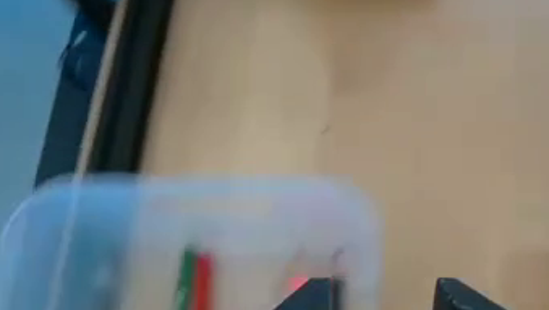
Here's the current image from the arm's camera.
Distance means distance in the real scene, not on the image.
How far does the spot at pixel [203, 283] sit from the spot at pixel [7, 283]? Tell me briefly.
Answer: About 4 in apart.
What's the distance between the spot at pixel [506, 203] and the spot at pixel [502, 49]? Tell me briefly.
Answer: Around 4 in, point to point.
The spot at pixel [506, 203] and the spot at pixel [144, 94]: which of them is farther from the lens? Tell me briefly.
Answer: I'd go with the spot at pixel [144, 94].
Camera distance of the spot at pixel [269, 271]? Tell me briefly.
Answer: Somewhere near 10 in.
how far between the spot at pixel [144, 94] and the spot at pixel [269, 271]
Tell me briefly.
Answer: 5 in or so.
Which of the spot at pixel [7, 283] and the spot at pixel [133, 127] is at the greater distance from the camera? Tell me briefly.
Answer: Farther: the spot at pixel [133, 127]
